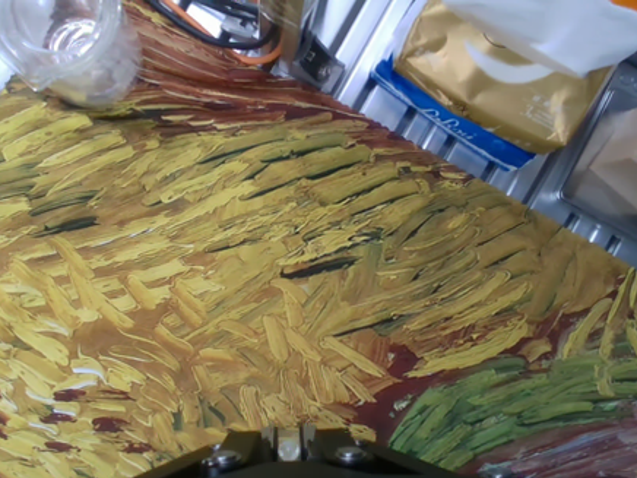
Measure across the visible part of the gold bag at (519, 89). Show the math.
Actual span ≈ 13.3 cm
Edge pixels: (405, 43), (584, 116)
Span in the image = √((584 - 405)² + (116 - 43)²) = 193 px
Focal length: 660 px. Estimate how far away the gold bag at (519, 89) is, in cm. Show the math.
Distance = focal length × actual span / span in the image = 660 × 13.3 / 193 = 45.5 cm
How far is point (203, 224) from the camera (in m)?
0.52
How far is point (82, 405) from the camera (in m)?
0.52
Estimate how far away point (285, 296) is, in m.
0.53
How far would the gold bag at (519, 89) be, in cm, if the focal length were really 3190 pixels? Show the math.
Distance = focal length × actual span / span in the image = 3190 × 13.3 / 193 = 219.8 cm
